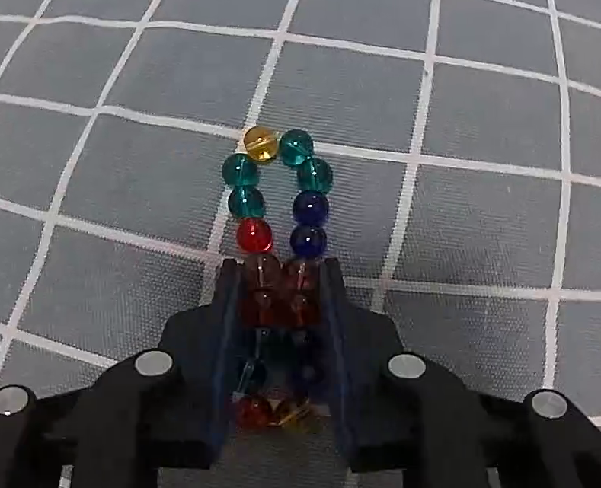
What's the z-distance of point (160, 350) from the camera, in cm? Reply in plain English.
The z-distance from the camera to point (160, 350) is 8.4 cm.
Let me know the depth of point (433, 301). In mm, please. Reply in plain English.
Point (433, 301) sits 118 mm from the camera.
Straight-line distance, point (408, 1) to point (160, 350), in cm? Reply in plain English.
distance from point (408, 1) to point (160, 350) is roughly 14.0 cm
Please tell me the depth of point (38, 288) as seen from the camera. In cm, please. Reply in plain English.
Point (38, 288) lies at roughly 11.7 cm from the camera.
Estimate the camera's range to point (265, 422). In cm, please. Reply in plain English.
Looking through the camera, point (265, 422) is about 10.8 cm away.
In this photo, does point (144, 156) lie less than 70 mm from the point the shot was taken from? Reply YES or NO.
NO.
